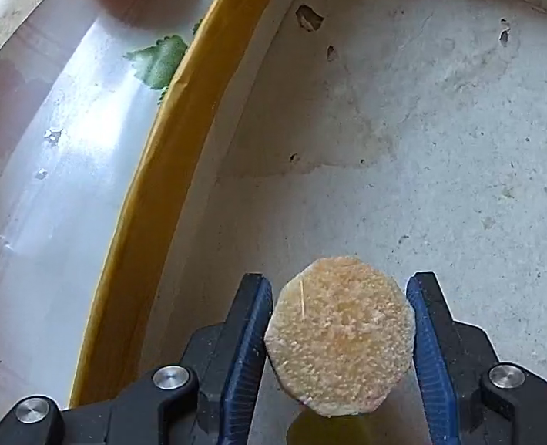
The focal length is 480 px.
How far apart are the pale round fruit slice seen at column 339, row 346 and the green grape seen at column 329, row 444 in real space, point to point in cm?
3.9 centimetres
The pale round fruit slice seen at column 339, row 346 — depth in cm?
10.2 centimetres
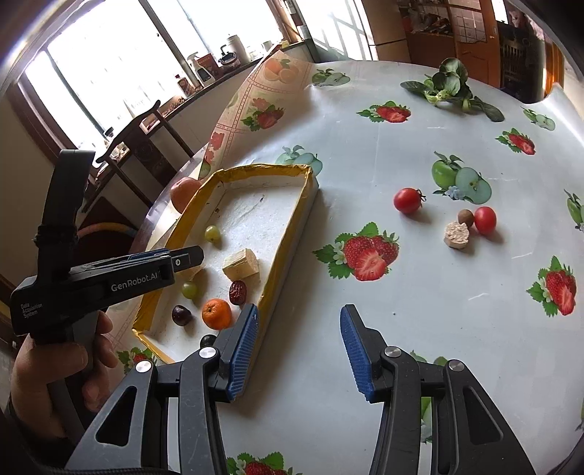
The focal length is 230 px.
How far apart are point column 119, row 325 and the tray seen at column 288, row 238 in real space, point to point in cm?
32.9 centimetres
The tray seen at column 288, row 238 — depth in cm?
24.3 centimetres
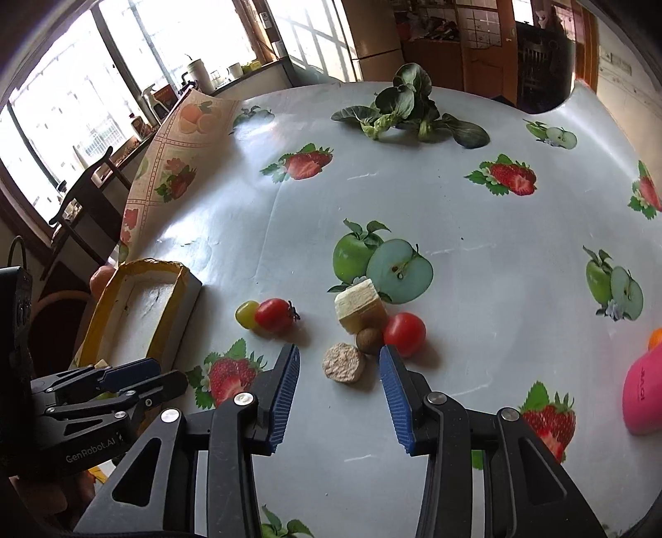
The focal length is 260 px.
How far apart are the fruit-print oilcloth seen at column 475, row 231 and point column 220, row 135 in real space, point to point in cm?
45.2 centimetres
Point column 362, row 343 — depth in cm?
17.9 centimetres
